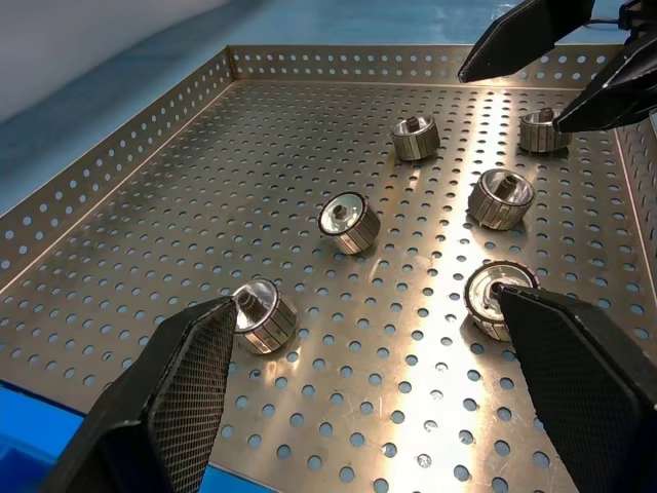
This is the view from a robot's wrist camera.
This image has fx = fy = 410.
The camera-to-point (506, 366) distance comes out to 19 centimetres.
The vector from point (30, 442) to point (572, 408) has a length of 17 centimetres.
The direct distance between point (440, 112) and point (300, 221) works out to 18 centimetres.
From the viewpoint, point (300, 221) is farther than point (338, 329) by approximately 7 centimetres.
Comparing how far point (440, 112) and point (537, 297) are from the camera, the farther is point (440, 112).
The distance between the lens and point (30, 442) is 14 centimetres.
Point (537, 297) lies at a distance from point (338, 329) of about 14 centimetres.
